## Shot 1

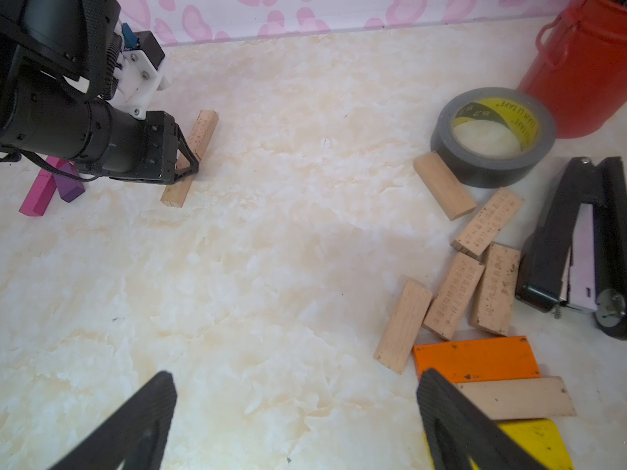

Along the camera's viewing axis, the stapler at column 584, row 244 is 24.8 cm out.
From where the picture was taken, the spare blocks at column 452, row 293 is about 25.5 cm away.
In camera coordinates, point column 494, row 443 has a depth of 6.7 cm.
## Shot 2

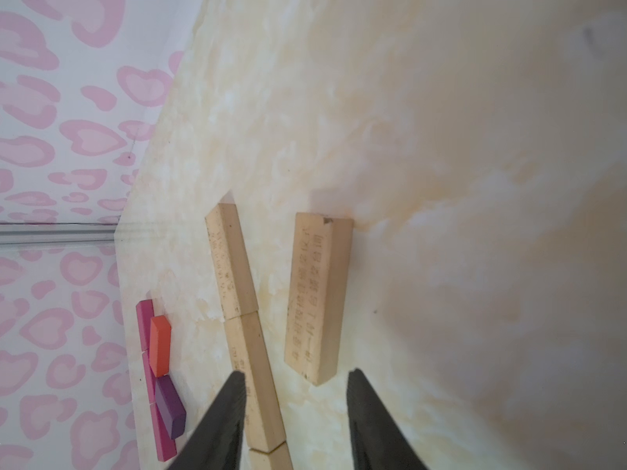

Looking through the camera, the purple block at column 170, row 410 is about 27.2 cm away.
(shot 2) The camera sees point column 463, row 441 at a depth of 9.8 cm.
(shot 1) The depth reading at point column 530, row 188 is 29.9 cm.
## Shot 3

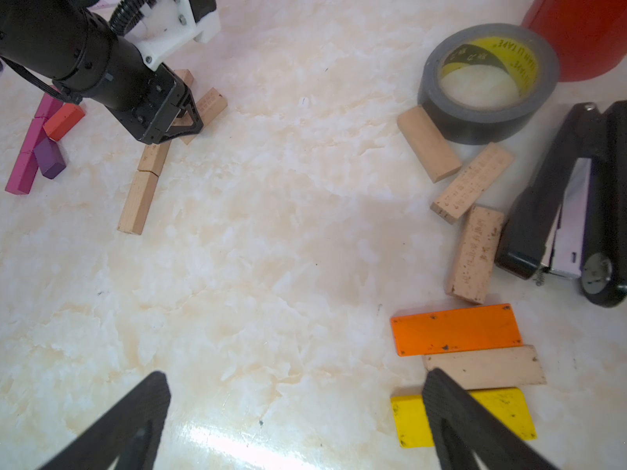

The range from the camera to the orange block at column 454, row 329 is 21.8 cm.
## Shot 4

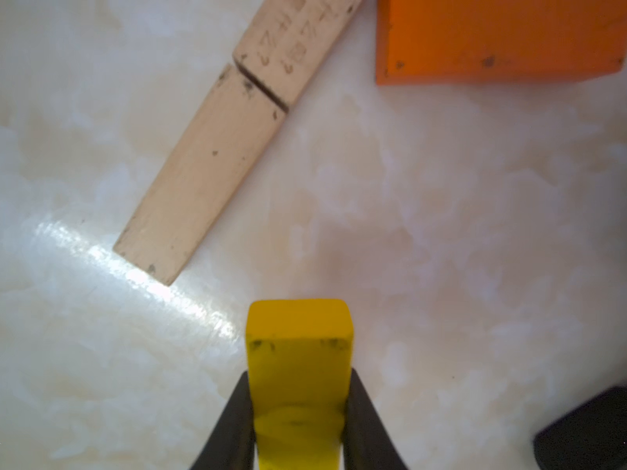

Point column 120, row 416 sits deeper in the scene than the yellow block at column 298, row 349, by 5.2 cm.
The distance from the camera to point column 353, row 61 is 10.4 cm.
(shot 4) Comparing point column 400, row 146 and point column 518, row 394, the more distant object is point column 518, row 394.
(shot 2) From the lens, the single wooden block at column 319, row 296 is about 12.2 cm away.
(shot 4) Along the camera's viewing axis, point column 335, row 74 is 10.4 cm out.
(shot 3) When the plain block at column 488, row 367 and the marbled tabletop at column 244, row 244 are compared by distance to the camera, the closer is the plain block.
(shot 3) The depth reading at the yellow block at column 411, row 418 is 20.5 cm.
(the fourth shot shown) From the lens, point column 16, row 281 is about 10.1 cm away.
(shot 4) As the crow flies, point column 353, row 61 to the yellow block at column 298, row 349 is 9.9 cm.
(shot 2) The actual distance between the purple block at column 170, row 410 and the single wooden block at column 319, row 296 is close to 26.5 cm.
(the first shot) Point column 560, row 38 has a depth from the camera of 26.4 cm.
